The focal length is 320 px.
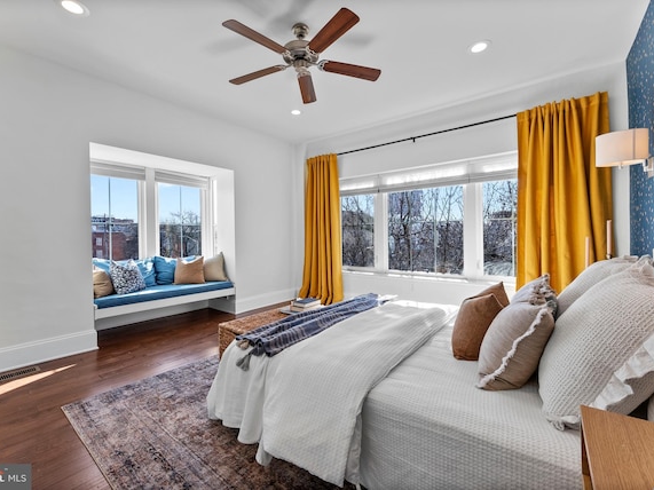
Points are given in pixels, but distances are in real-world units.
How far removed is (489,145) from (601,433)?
349cm

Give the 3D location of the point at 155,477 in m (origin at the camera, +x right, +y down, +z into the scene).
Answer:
(-0.77, 1.04, 1.40)

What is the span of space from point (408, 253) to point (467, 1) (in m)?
2.89

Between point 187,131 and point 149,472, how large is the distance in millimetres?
3451

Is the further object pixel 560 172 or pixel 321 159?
pixel 321 159

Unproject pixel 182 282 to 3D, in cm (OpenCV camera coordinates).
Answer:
(-188, 48, 407)

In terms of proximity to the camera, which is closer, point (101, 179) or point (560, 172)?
point (560, 172)

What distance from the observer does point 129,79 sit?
9.93 feet

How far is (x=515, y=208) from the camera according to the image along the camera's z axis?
11.8 ft

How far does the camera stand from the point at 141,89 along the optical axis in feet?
10.7

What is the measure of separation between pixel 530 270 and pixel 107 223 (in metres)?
4.85

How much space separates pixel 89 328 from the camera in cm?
297

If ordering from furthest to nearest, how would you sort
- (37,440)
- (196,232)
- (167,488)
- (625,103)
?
1. (196,232)
2. (625,103)
3. (37,440)
4. (167,488)

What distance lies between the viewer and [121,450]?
1.57 meters

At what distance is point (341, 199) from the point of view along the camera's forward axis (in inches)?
196

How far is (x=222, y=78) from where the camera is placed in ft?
9.89

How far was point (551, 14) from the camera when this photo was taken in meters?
2.26

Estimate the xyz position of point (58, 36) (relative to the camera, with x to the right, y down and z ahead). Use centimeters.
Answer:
(-205, -160, 236)

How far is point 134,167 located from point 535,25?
14.4 feet

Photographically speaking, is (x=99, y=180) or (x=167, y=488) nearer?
(x=167, y=488)

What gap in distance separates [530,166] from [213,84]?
328cm

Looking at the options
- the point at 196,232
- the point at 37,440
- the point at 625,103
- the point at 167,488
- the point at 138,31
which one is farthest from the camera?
the point at 196,232

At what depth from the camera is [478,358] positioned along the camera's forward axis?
4.81 ft
